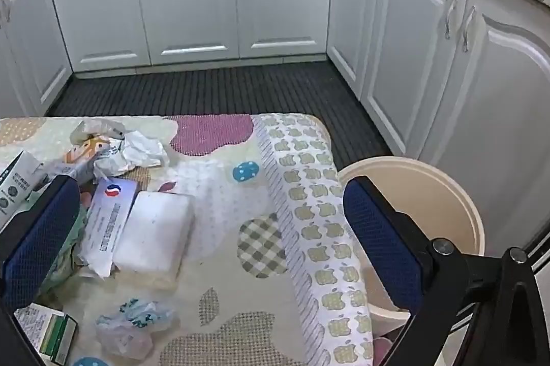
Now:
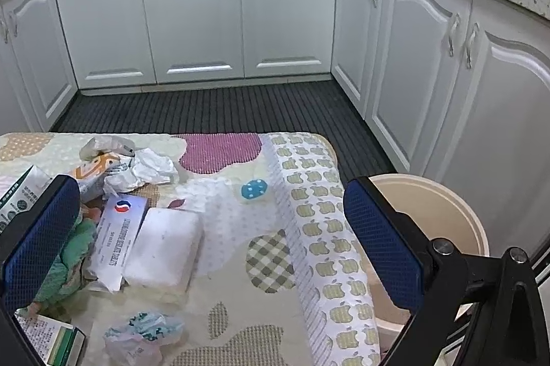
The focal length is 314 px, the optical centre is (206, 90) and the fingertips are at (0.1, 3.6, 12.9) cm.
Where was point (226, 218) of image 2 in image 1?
[217, 201]
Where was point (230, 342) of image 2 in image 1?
[221, 329]
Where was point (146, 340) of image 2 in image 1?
[136, 327]
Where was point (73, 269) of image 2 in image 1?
[64, 255]
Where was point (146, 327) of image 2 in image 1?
[136, 313]
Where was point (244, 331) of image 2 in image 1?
[235, 318]
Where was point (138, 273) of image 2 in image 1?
[128, 259]
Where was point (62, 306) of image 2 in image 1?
[54, 294]
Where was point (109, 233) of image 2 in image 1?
[99, 218]
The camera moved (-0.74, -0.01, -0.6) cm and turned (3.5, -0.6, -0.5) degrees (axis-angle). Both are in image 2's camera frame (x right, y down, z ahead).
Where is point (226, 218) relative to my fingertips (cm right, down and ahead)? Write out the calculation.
In image 1: (217, 201)
Lens distortion: small
With the camera's turn undone = (217, 201) rotated by (-3.5, 0.6, 0.5) degrees = (220, 223)
Disparity in x = 220 - 226 = -6 px, too small to triangulate
Estimated depth: about 32.4 cm
Right of the camera: about 2.2 cm
Down from the camera: about 14.1 cm
From the fingertips = (right, down, depth) - fingertips = (2.2, 14.1, 32.4) - (0.1, 3.6, 12.9) = (2.1, 10.5, 19.5) cm
Would the fingertips close on that exact spot? no
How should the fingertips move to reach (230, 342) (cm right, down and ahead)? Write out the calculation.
In image 1: (221, 329)
Lens distortion: too large to triangulate
Estimated depth: about 19.9 cm
Right of the camera: about 2.0 cm
Down from the camera: about 21.1 cm
From the fingertips = (right, down, depth) - fingertips = (2.0, 21.1, 19.9) - (0.1, 3.6, 12.9) = (1.9, 17.5, 7.0) cm
Would the fingertips close on that exact spot? no
